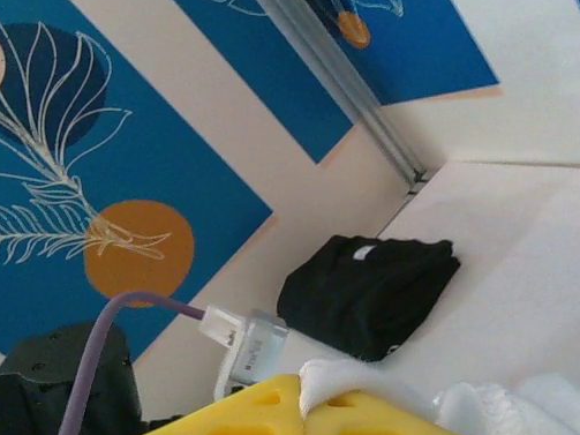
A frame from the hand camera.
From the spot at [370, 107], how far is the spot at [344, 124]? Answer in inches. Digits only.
2.0
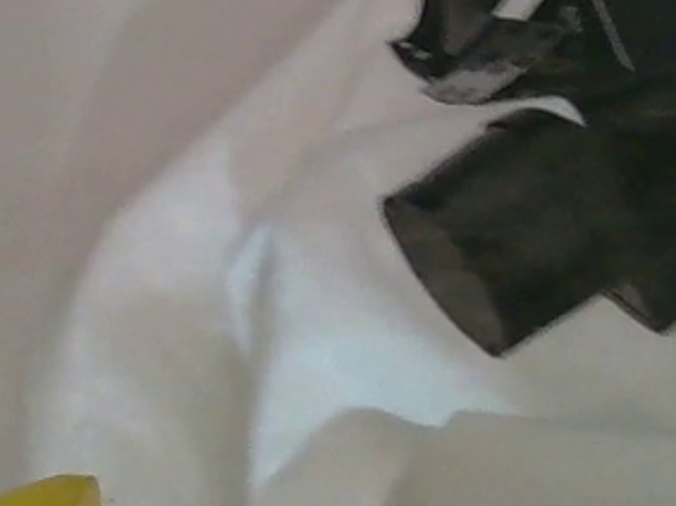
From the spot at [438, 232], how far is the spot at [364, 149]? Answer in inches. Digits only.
0.9
